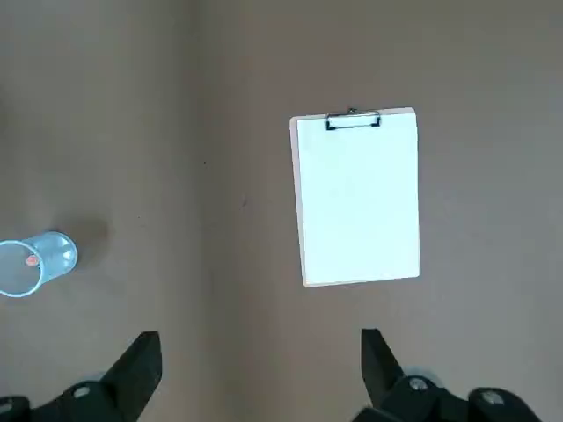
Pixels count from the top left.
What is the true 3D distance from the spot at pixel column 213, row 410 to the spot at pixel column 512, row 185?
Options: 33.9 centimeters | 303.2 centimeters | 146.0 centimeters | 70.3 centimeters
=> 70.3 centimeters
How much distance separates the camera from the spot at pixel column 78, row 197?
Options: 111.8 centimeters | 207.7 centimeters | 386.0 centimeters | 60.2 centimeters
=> 60.2 centimeters
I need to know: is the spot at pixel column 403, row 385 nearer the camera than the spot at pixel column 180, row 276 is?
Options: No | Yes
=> Yes
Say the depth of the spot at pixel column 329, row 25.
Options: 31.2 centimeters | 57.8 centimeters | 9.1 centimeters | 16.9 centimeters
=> 57.8 centimeters
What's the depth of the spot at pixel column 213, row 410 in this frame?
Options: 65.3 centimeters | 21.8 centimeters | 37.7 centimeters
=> 65.3 centimeters
